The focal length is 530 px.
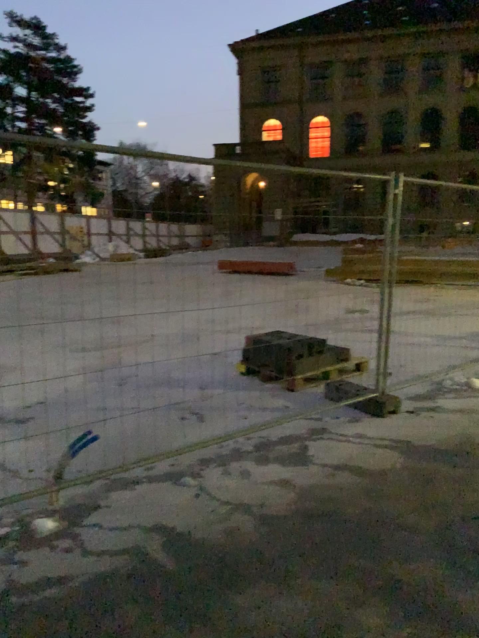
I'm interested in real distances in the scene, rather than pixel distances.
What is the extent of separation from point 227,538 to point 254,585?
1.21 feet

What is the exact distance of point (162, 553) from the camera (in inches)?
99.0

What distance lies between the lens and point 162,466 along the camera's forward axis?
11.2 feet

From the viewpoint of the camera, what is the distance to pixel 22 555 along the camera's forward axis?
2453 mm

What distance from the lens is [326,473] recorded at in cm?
337

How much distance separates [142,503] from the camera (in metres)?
2.95

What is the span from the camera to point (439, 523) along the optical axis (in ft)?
9.23

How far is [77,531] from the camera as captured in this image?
2.67 m

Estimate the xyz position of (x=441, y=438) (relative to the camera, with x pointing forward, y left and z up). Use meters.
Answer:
(3.94, -1.52, -0.95)

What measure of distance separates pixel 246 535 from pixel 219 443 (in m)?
1.15

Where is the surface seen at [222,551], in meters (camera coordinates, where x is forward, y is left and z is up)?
(2.54, 0.08, -1.15)

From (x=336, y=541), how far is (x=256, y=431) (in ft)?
4.76

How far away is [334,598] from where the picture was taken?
2234mm

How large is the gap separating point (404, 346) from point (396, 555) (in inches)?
105

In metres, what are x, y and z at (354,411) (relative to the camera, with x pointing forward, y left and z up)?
(4.48, -0.98, -0.84)

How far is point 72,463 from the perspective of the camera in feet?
11.2
